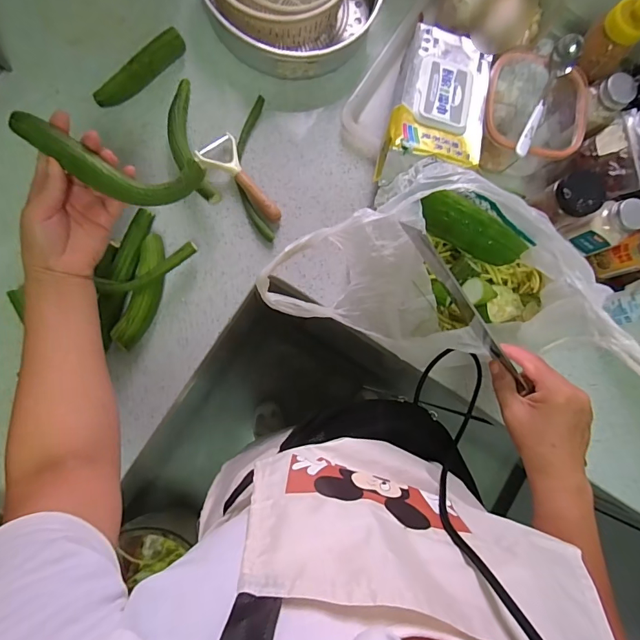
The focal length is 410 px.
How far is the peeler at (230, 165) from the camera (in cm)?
56.1
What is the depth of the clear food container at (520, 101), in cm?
58.0
